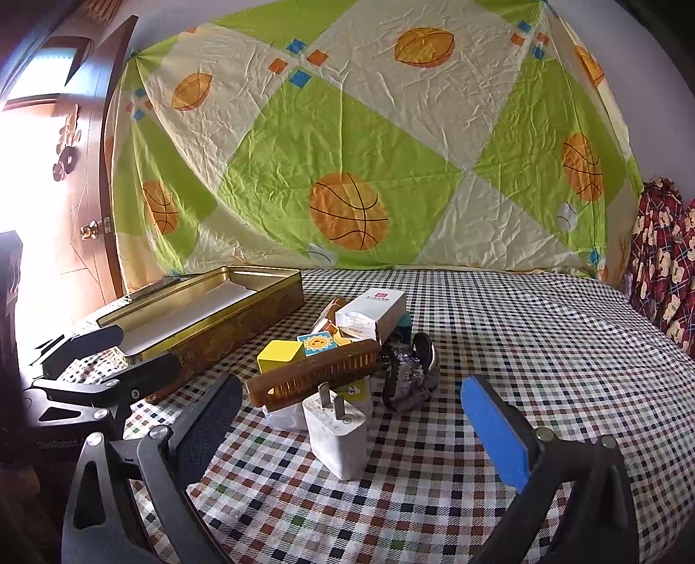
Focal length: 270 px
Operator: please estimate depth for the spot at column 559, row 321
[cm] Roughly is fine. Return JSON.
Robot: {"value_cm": 30}
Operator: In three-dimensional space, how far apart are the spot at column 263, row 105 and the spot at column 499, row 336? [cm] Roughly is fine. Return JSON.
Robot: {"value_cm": 61}
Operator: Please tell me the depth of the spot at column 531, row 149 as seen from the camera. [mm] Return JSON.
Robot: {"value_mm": 390}
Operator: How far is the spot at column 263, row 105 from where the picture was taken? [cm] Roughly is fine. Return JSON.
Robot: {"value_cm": 44}
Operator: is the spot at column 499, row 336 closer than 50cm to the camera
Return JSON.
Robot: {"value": true}
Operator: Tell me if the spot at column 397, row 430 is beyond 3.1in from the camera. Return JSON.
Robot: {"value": true}
